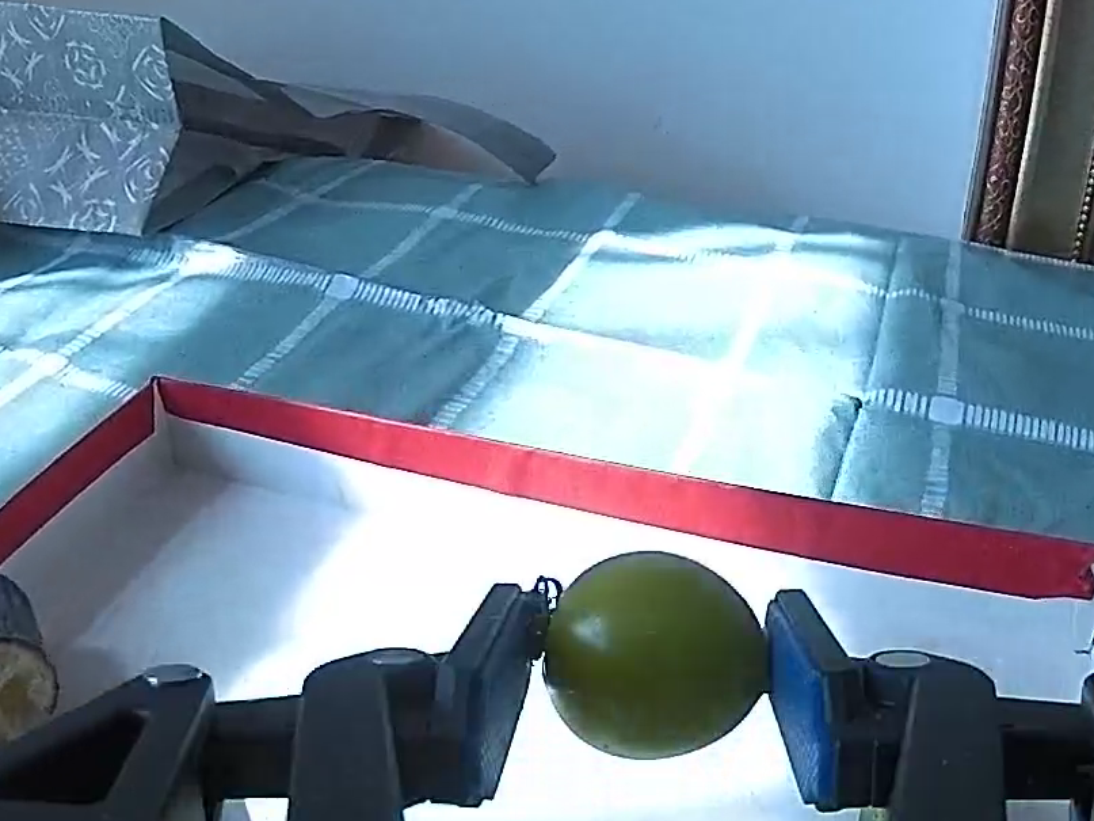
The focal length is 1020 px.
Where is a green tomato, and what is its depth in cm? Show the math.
Position in the image: (652, 653)
Endpoints: (655, 552), (655, 757)
Apparent size = 757 - 552 = 205 px
Real size: about 2.7 cm
Depth = focal length * real size / apparent size = 1020 * 2.7 / 205 = 13.4 cm
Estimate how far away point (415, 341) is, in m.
0.418
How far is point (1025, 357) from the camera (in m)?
0.435
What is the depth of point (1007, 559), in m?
0.270
